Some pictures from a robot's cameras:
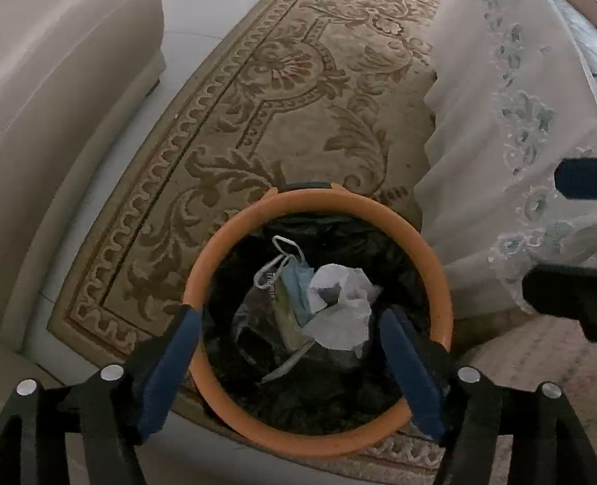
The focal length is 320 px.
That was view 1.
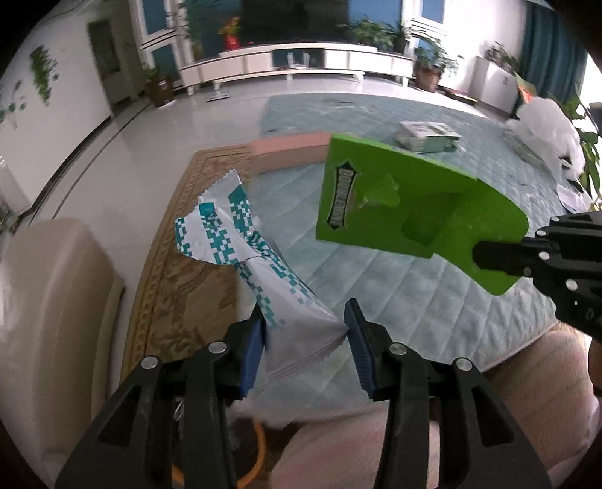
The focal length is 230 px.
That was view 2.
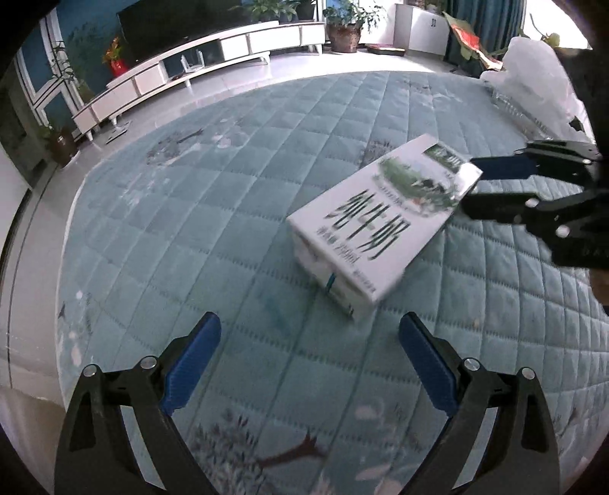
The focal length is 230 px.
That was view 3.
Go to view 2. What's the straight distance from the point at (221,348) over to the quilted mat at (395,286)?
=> ~184 mm
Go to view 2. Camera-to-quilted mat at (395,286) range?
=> ~213 mm
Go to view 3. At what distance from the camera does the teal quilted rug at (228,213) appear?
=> ~162 mm
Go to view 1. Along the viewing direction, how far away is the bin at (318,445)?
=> ~235 mm
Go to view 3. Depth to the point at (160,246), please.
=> ~152 mm
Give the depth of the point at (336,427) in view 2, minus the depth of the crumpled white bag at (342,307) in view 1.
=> -148 mm
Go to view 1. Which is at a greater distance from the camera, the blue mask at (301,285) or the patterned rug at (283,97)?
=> The patterned rug
